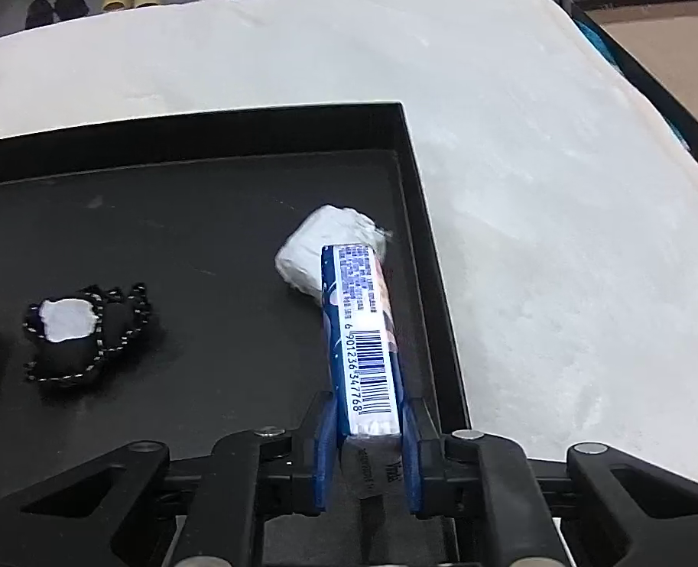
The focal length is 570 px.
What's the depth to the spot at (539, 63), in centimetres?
43.1 cm.
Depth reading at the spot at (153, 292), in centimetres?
27.3 cm.
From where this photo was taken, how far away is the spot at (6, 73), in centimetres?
49.1 cm.
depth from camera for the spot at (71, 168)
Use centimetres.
33.8 cm.
